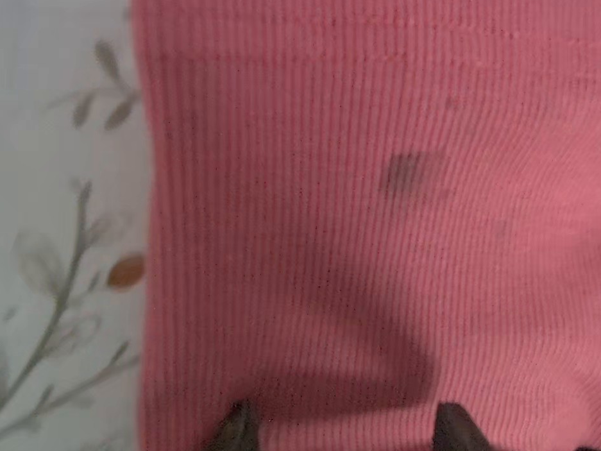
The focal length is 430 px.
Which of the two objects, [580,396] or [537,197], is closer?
[537,197]

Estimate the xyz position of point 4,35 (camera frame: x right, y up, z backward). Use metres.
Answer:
(-0.049, 0.030, -0.076)

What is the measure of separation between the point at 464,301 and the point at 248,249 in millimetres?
55

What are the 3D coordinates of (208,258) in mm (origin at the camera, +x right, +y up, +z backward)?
(-17, -5, -85)

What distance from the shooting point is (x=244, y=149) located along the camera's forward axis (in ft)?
0.263

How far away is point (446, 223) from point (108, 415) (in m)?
0.080

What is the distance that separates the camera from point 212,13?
0.233ft

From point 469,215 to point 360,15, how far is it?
50 millimetres

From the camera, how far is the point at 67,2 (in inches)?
3.08

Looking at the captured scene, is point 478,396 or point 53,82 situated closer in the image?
point 53,82

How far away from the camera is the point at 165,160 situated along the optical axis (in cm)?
7.8

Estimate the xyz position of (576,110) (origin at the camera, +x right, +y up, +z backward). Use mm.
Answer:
(62, 24, -88)

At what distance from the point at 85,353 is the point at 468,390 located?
0.289ft

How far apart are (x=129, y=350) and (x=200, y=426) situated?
0.79 inches

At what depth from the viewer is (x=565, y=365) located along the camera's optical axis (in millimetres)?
115

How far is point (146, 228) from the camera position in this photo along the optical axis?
0.298ft

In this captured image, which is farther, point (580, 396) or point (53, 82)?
point (580, 396)

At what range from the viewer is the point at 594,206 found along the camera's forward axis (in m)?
0.104

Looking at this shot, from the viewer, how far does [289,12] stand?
2.88 inches

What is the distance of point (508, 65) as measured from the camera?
0.268ft
